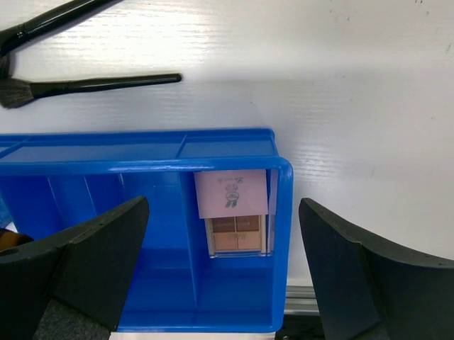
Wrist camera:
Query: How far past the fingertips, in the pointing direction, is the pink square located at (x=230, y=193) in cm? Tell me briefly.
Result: That'd be 8.4 cm.
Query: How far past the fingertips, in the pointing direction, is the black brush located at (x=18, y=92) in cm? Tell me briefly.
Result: That'd be 14.0 cm.
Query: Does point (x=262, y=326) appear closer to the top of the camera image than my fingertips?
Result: No.
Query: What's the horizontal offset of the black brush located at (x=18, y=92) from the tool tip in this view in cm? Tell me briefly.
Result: Estimate: 19.9 cm left.
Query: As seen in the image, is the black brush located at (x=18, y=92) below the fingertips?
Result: No.
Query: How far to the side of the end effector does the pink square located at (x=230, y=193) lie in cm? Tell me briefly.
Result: Just about 0.3 cm right.
